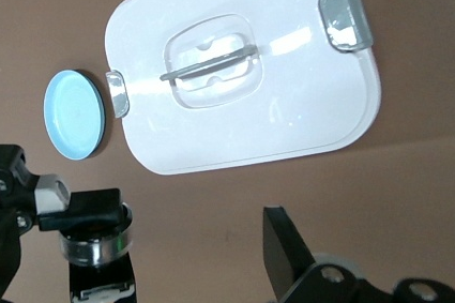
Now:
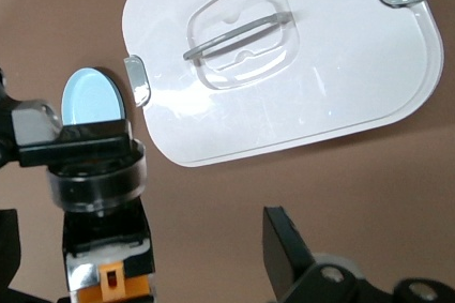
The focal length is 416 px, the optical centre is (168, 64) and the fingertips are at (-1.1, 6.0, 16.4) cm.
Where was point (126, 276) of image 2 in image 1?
out of view
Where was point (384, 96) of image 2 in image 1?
[331, 128]
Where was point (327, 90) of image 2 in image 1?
[283, 118]
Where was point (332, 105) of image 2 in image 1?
[287, 131]
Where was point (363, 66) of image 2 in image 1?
[314, 100]
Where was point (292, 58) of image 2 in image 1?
[255, 87]
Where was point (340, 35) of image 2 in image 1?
[297, 71]
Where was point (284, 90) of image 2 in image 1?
[247, 114]
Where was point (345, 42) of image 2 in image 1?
[300, 77]
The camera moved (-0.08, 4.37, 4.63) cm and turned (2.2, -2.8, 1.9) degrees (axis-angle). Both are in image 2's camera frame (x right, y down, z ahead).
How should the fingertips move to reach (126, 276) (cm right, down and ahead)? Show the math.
Match in image 1: out of view, so can't triangulate
Depth: about 15.3 cm
Right of the camera = (x - centre x) * depth / focal length = (126 - 168) * 15.3 / 416 = -1.5 cm
Down from the camera = (y - centre y) * depth / focal length = (276 - 64) * 15.3 / 416 = 7.8 cm
Offset = (right, down, depth) - fingertips = (-1.5, 7.8, 15.3) - (-1.1, 6.0, 16.4) = (-0.4, 1.8, -1.1) cm
Between the fingers? maybe
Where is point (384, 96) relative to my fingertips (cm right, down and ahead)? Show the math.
Match in image 1: (331, 128)
Lens distortion: small
With the camera's turn undone = (331, 128) rotated by (-2.2, 2.8, -1.9) degrees = (358, 140)
Parallax in y = 140 - 96 = 44 px
Pixels from centre = 140 - 64 = 76 px
Depth = (focal length * move down - pixels from centre * move ahead) / parallax = (416 * 4.37 - 76 * 4.63) / 44 = (1817.92 - 351.88) / 44 = 1466.04 / 44 = 33.3 cm
Right of the camera: about 17.4 cm
Down from the camera: about 2.6 cm
Offset = (right, down, depth) - fingertips = (17.4, 2.6, 33.3) - (-1.1, 6.0, 16.4) = (18.5, -3.4, 16.9) cm
Between the fingers? no
